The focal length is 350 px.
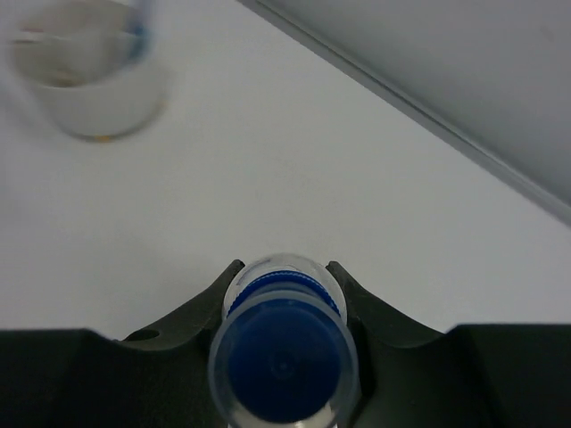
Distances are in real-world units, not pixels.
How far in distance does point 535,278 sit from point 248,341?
43.0 cm

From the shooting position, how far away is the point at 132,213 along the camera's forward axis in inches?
15.21

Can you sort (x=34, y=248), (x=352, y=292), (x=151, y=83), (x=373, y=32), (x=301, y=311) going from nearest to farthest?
(x=301, y=311) < (x=352, y=292) < (x=34, y=248) < (x=151, y=83) < (x=373, y=32)

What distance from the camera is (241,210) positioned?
0.398 metres

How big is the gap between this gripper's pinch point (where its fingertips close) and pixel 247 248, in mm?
234

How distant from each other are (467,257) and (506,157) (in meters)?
0.187

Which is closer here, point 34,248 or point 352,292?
point 352,292

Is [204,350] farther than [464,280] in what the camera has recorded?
No

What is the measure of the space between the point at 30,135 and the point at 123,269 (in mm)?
221

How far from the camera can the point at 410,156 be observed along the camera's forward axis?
451 mm

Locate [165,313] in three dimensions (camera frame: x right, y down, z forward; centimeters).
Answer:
(-12.2, 9.5, 34.2)

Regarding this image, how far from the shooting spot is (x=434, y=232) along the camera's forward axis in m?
0.405

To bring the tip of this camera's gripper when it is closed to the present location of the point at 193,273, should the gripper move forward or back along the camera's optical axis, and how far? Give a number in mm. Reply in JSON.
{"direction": "forward", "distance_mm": 213}

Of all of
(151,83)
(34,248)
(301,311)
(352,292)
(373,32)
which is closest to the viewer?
(301,311)

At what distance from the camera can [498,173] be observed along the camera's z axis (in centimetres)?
45.6

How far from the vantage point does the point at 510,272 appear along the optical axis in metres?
0.390

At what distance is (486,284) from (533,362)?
0.402 meters

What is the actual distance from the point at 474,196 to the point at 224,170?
30.8 centimetres

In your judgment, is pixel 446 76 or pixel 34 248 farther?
pixel 446 76

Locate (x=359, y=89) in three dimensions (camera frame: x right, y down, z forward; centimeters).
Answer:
(9.9, -18.0, 49.8)

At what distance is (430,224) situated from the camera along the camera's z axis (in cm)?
40.9

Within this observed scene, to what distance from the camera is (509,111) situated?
1.497 ft

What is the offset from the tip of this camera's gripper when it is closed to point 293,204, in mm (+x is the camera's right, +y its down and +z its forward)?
(6, -37, 258)

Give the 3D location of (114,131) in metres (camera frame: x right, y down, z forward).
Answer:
(-0.212, -0.103, 0.421)

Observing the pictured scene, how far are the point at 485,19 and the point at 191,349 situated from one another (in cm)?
49.5

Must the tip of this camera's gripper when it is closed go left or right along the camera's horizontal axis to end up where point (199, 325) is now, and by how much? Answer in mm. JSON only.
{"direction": "left", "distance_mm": 19}

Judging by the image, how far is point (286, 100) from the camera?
0.478 metres
